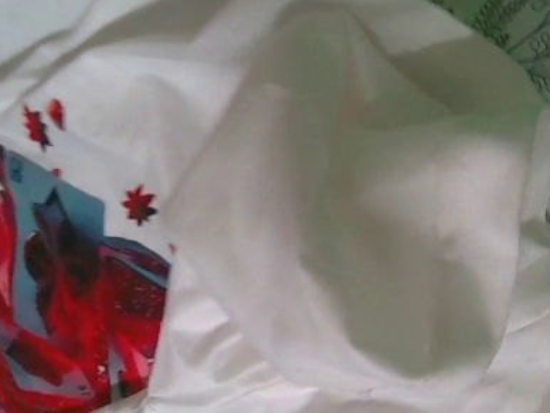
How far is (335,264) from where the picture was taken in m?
0.134

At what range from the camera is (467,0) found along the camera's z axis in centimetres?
15.9

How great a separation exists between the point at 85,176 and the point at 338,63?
0.151 m

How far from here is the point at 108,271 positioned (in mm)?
263

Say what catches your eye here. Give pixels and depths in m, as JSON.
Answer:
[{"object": "rumpled sleeve", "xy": [370, 251], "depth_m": 0.136}]

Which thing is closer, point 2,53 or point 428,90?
point 428,90

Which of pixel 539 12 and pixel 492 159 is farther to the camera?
pixel 539 12

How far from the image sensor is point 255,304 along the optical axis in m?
0.146

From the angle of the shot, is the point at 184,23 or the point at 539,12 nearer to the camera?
the point at 539,12

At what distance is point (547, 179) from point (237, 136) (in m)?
0.086

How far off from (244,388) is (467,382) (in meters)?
0.086

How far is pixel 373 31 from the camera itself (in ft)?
0.528

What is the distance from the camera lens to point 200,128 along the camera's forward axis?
221 mm

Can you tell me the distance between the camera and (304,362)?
141 millimetres

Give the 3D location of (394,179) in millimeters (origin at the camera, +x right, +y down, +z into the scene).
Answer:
(30, -7, 136)

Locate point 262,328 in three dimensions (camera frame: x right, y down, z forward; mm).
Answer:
(-3, 32, 146)

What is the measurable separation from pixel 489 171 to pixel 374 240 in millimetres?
33

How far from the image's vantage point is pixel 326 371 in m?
0.138
